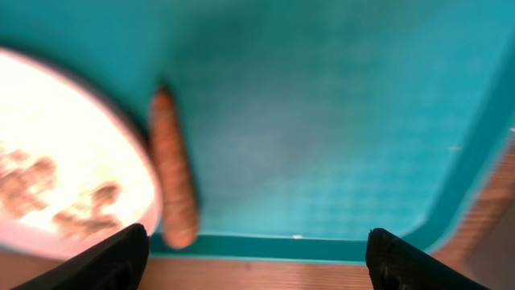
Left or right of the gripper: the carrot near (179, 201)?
left
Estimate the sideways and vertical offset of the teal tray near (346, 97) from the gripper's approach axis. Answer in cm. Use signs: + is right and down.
(5.4, -2.9)
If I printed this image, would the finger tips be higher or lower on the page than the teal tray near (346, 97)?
Lower
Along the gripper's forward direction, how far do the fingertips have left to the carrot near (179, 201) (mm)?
78
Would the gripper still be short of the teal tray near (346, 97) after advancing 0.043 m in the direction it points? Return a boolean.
True
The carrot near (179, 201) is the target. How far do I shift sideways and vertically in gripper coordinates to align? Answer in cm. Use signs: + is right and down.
(-5.5, 4.5)
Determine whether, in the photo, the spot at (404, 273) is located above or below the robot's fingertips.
Below
